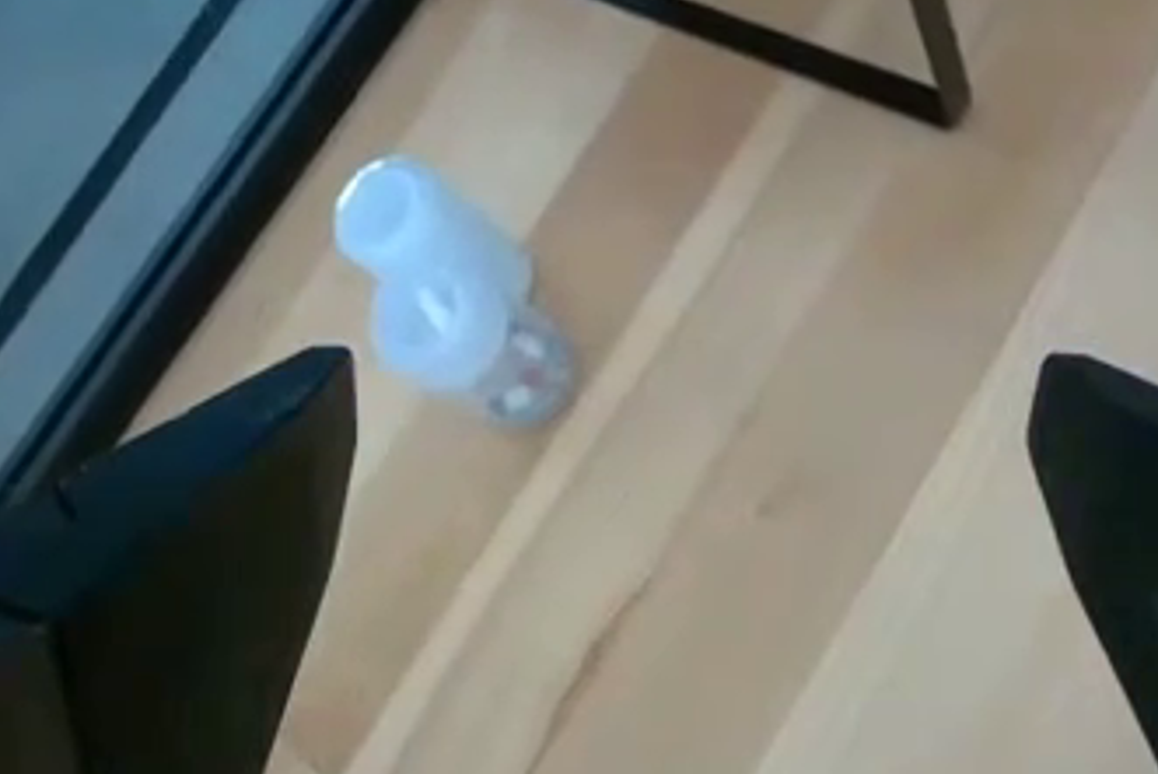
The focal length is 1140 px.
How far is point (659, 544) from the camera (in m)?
0.303
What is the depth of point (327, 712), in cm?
32.2
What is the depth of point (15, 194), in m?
1.881
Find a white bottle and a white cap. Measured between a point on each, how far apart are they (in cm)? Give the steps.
White bottle: at (414, 229), depth ≈ 30.3 cm
White cap: at (435, 313), depth ≈ 29.0 cm
Gap across the image ≈ 2.3 cm
Depth gap = 30.3 - 29.0 = 1.3 cm
Distance = √(gap across the image² + depth gap²) = √(2.3² + 1.3²) = 2.6 cm
